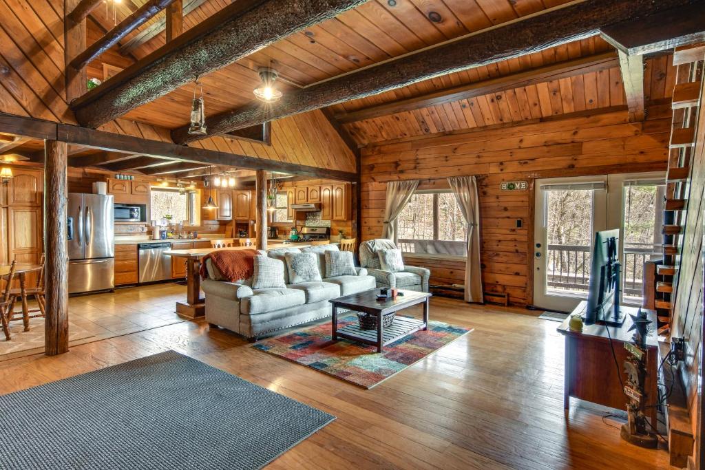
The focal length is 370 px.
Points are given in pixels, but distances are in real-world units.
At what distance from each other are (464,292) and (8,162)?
24.9 ft

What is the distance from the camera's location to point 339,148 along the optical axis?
23.8ft

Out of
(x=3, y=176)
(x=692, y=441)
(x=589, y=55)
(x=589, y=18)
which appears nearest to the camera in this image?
(x=692, y=441)

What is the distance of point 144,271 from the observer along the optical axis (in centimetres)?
737

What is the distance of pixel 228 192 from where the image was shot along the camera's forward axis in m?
9.27

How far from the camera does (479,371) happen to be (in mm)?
3307

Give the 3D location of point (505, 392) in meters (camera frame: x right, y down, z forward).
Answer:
(1.21, 1.24, 2.91)

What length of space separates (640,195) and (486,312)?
250cm

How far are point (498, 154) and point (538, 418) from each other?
14.1 ft

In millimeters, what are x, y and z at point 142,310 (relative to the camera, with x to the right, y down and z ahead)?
(-3117, 1112, 5469)

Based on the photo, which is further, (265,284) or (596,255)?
(265,284)

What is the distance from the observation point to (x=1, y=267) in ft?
13.0

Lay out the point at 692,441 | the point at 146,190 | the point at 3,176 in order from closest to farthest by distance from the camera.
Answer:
1. the point at 692,441
2. the point at 3,176
3. the point at 146,190

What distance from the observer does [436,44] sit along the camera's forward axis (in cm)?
421

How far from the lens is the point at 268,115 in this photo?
404 centimetres

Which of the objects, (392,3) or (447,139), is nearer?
(392,3)

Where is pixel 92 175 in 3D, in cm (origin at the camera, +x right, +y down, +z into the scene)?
(-509, -117, 722)

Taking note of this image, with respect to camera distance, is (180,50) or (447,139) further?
(447,139)

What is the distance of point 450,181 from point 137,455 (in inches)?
218

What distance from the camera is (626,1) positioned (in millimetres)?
2119

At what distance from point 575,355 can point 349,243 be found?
5.07 meters

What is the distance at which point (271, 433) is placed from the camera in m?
2.33

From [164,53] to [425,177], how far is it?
487cm
